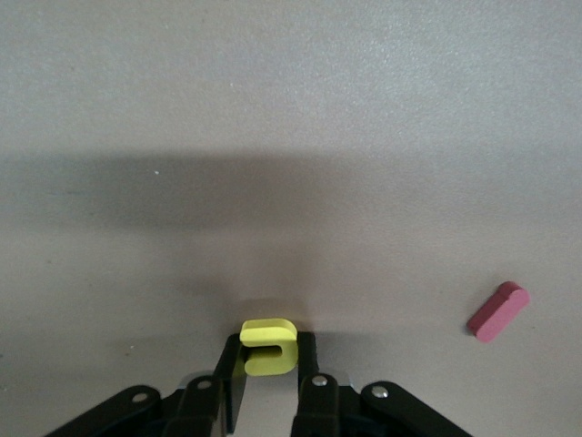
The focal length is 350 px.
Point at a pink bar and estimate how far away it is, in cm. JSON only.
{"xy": [498, 310], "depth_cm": 14.8}
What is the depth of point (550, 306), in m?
0.154
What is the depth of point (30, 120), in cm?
13.1
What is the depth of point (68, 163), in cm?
13.5
